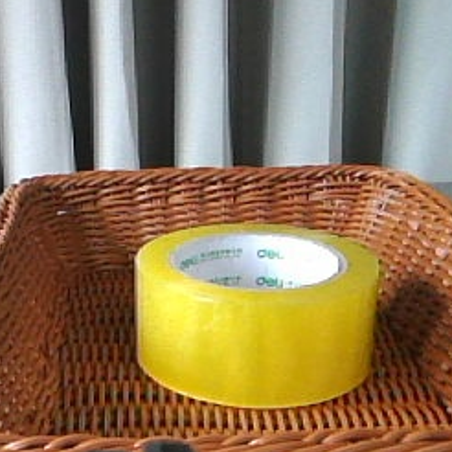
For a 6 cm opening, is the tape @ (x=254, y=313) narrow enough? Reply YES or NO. NO
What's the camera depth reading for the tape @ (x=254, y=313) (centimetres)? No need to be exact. 37 cm
